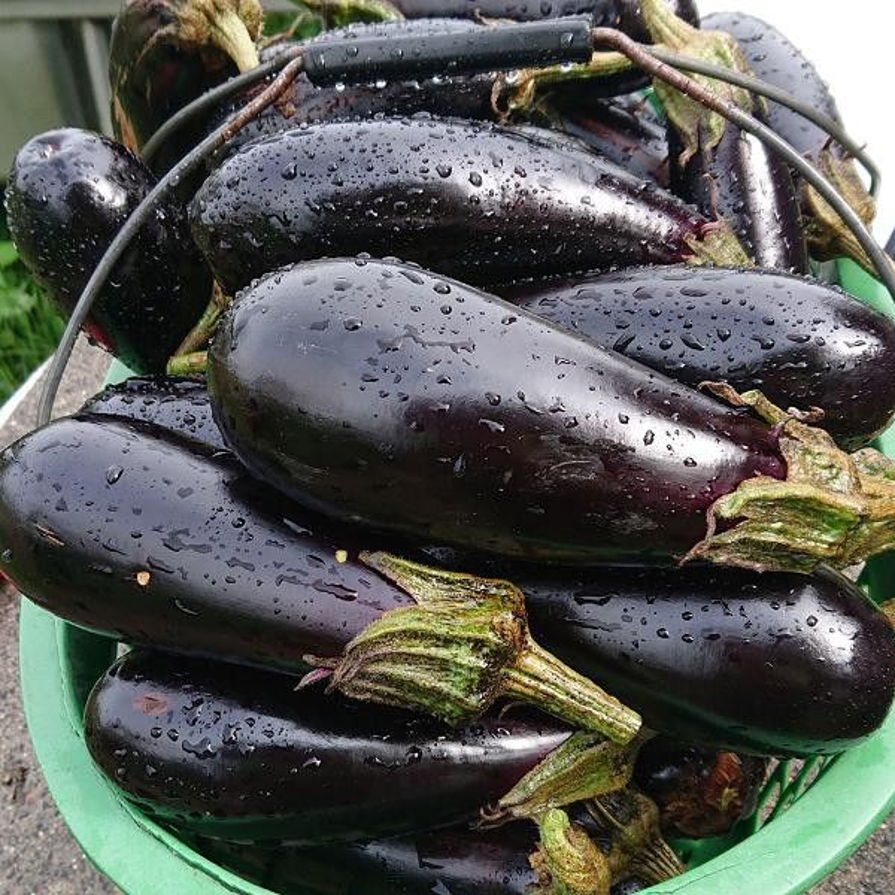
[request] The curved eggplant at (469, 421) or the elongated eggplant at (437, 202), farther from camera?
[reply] the elongated eggplant
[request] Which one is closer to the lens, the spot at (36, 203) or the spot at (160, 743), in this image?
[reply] the spot at (160, 743)
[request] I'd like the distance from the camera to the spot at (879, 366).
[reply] 52.3 centimetres
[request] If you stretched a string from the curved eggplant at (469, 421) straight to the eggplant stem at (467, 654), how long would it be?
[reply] 7.0 centimetres
